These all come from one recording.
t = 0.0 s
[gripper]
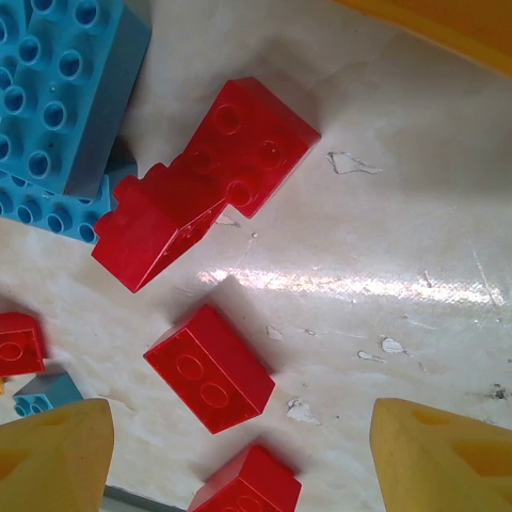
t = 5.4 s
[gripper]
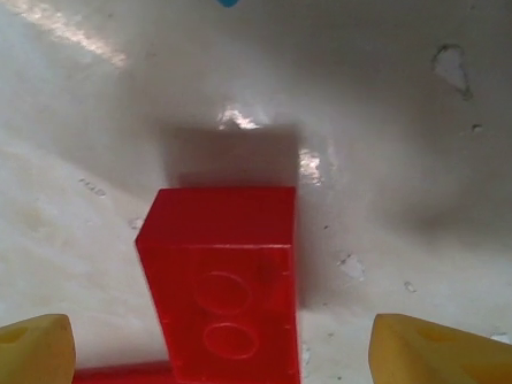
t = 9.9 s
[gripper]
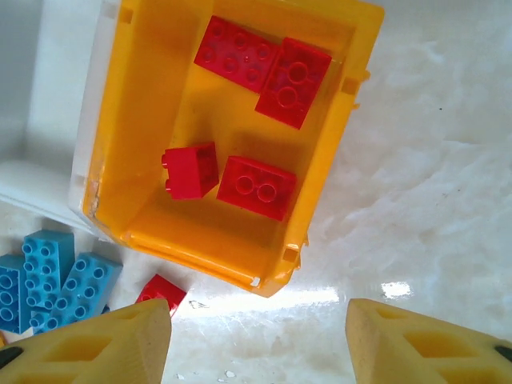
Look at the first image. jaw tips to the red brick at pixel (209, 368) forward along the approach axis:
3 inches.
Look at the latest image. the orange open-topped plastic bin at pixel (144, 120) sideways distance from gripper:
3 inches to the left.
